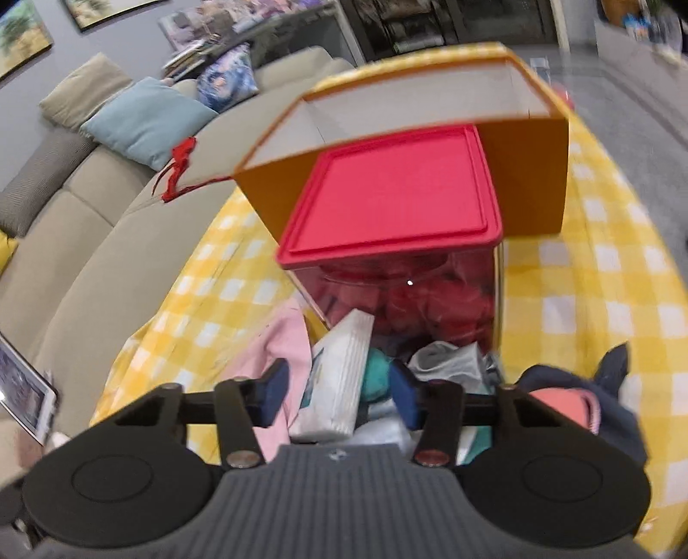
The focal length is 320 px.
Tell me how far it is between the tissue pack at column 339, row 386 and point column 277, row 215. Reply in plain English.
My estimate is 209 mm.
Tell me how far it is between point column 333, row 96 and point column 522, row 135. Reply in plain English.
My estimate is 294 mm.
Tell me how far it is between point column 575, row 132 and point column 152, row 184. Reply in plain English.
My estimate is 1121 mm.
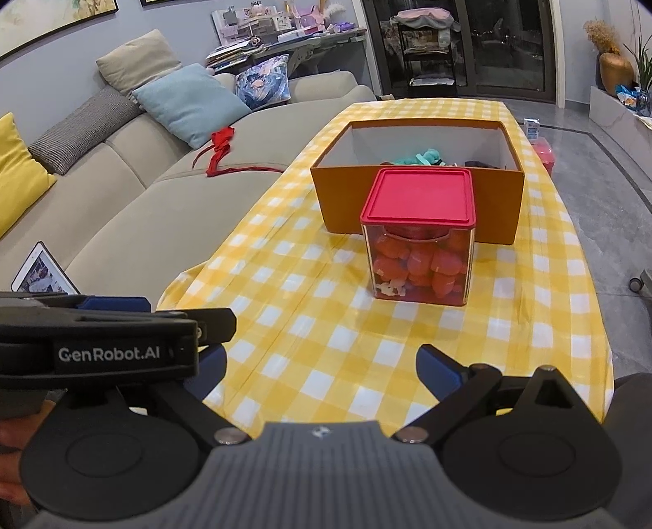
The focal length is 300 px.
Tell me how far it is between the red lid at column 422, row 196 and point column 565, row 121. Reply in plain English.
My estimate is 2375 mm.
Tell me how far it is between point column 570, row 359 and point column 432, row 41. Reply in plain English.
My estimate is 2624 mm.
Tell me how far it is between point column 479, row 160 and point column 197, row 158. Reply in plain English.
My estimate is 891 mm.
